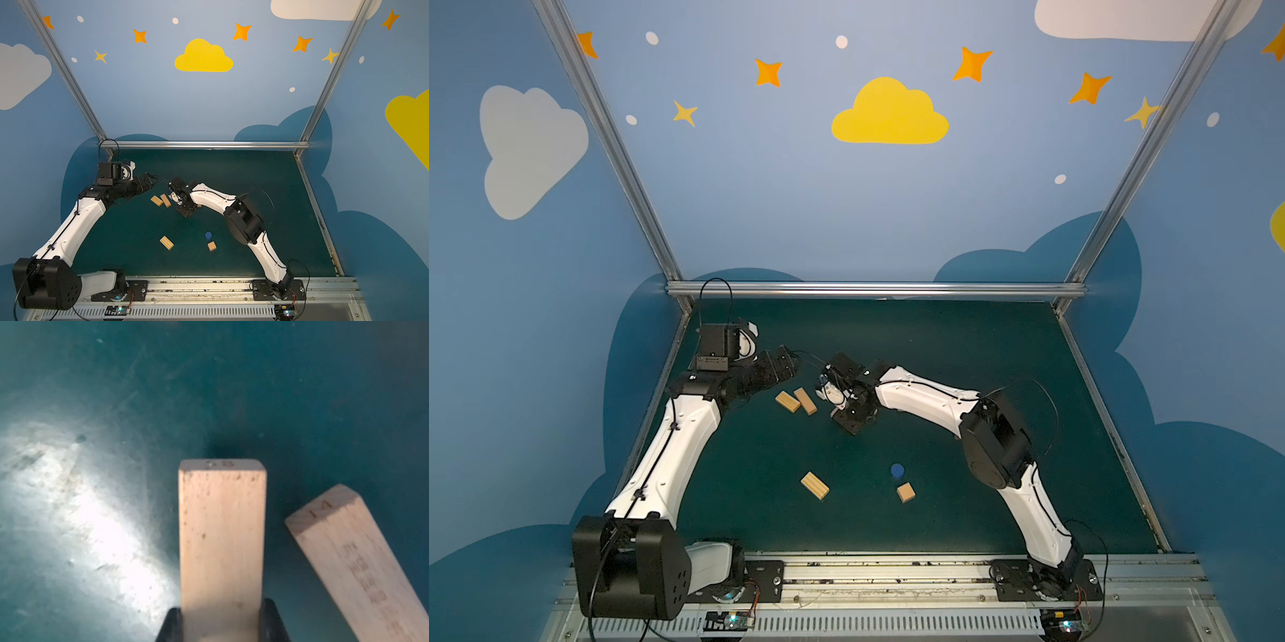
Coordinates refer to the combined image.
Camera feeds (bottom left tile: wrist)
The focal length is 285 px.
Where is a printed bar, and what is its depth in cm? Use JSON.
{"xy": [368, 591], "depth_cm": 9.6}
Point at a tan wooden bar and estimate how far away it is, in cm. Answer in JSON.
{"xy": [221, 532], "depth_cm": 7.8}
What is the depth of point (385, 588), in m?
0.096
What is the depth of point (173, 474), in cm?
10.3
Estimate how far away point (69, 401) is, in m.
0.099
